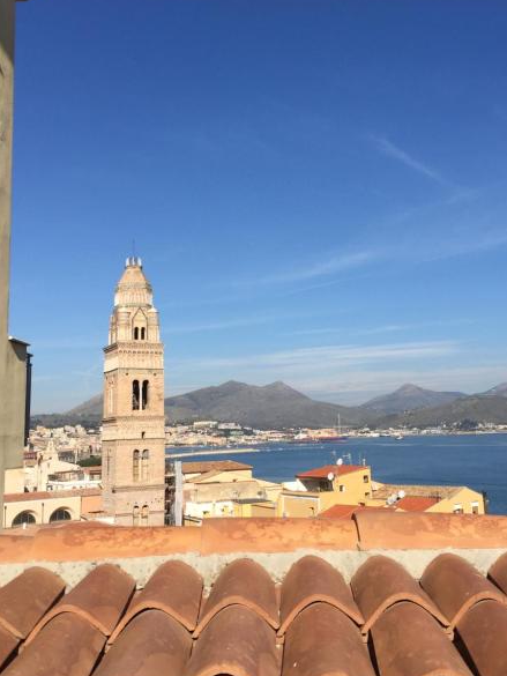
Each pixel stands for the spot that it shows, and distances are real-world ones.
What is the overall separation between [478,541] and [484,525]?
10 centimetres

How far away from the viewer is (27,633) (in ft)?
7.95

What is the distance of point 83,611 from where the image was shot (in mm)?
2457

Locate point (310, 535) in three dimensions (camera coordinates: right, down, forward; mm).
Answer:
(259, 894, 3105)

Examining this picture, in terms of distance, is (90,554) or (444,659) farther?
(90,554)

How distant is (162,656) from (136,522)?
4006cm

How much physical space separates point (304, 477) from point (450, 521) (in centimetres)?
4540

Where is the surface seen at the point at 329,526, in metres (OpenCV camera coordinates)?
(0.36, 0.87, 3.18)

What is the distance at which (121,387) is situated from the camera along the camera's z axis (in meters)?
41.4

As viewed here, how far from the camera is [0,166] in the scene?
381cm

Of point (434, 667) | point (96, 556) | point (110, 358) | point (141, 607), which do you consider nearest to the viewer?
point (434, 667)

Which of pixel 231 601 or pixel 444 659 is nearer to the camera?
pixel 444 659

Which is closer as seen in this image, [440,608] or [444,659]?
[444,659]

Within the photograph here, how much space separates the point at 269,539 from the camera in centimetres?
312

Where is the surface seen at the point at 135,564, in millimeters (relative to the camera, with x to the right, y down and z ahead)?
(-514, 988, 3028)

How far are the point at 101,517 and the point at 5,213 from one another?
131ft

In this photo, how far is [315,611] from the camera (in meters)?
2.42

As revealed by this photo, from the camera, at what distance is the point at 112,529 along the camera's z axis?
10.4 feet

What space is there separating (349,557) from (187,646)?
999 millimetres

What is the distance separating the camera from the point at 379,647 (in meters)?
2.22

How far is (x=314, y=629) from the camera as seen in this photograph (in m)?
2.26

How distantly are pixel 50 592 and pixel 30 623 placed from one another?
10.9 inches

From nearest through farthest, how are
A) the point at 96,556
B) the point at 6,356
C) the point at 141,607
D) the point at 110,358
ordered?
the point at 141,607 → the point at 96,556 → the point at 6,356 → the point at 110,358
